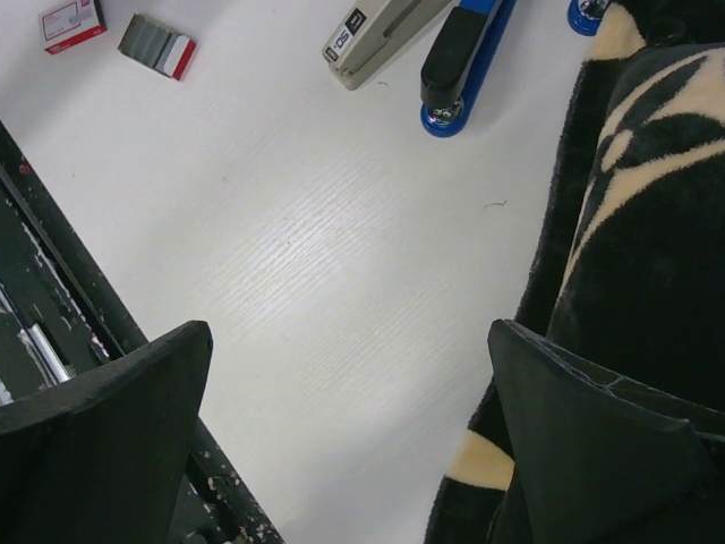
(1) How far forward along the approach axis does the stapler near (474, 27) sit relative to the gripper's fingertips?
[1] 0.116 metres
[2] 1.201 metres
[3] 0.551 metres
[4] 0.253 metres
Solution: 4
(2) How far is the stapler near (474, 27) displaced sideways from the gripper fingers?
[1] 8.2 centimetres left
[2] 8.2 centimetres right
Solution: 2
